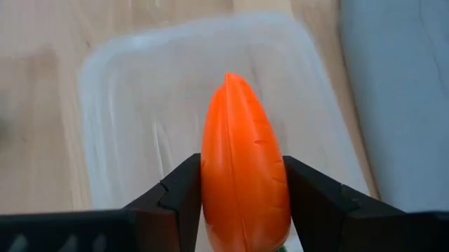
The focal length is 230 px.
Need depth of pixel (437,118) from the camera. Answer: about 6 inches
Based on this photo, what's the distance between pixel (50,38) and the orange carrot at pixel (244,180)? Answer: about 8 inches
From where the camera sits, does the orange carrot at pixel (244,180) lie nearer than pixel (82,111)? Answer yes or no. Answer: yes
